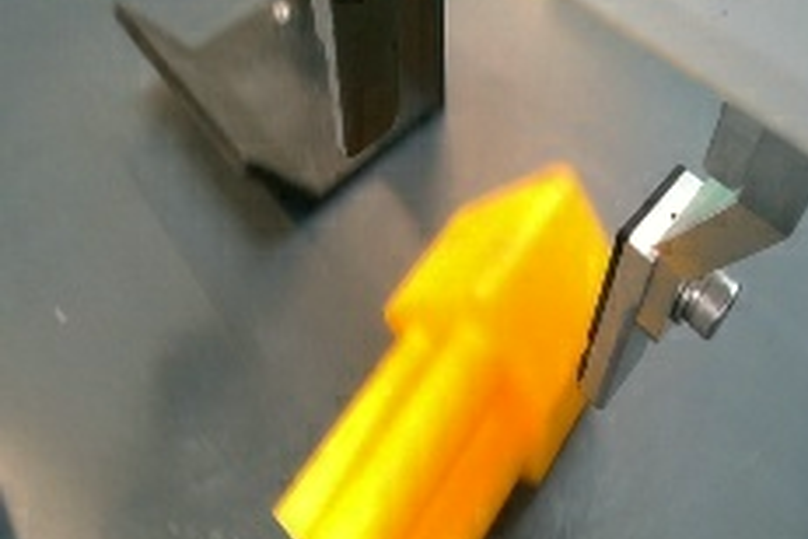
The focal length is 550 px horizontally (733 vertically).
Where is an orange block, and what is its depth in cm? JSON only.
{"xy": [473, 397], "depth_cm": 14.1}
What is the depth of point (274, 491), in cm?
18.5
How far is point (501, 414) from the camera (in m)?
0.15
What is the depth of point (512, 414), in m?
0.15
